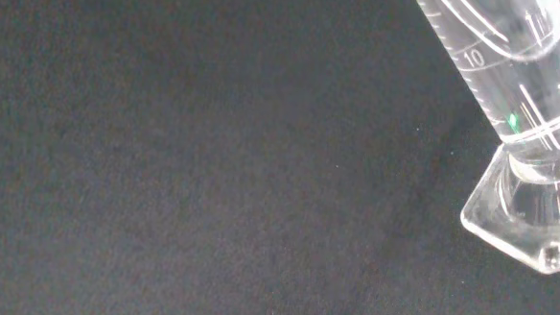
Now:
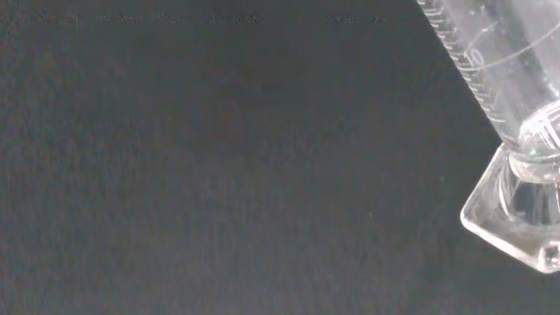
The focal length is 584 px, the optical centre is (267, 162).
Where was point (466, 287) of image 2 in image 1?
[436, 247]
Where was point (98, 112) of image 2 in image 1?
[35, 31]
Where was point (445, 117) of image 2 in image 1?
[427, 57]
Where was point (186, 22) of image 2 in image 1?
out of view
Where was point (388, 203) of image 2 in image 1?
[357, 150]
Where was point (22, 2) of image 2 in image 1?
out of view
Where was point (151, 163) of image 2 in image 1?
[95, 93]
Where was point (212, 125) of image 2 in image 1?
[164, 53]
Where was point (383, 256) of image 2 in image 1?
[347, 209]
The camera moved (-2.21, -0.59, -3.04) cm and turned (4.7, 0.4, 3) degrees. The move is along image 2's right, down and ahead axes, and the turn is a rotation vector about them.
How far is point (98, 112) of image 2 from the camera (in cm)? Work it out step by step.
Match in image 1: (35, 31)
Lens distortion: small
Corrected for the turn = (35, 31) rotated by (-4.7, -0.4, -3) degrees = (28, 92)
Disparity in x = 28 - 98 = -70 px
Pixels from centre = 28 - 267 = -239 px
Depth = (focal length * move right - pixels from centre * move ahead) / disparity = (584 * (-2.21) - (-239) * (-3.04)) / (-70) = (-1290.64 - 726.56) / (-70) = -2017.2 / (-70) = 28.8 cm
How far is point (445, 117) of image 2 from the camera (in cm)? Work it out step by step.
Match in image 1: (427, 57)
Lens distortion: small
Corrected for the turn = (427, 57) rotated by (-4.7, -0.4, -3) degrees = (416, 98)
Disparity in x = 416 - 445 = -29 px
Pixels from centre = 416 - 267 = 149 px
Depth = (focal length * move right - pixels from centre * move ahead) / disparity = (584 * (-2.21) - 149 * (-3.04)) / (-29) = (-1290.64 - (-452.96)) / (-29) = -837.68 / (-29) = 28.9 cm
